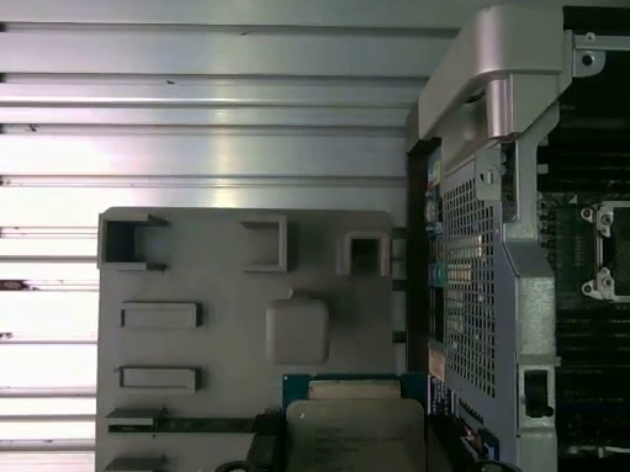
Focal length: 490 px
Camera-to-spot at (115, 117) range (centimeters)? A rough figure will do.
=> 38
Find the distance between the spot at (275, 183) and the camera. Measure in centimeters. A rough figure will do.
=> 38
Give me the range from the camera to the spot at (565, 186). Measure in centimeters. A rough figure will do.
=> 36
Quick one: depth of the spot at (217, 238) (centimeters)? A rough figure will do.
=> 37
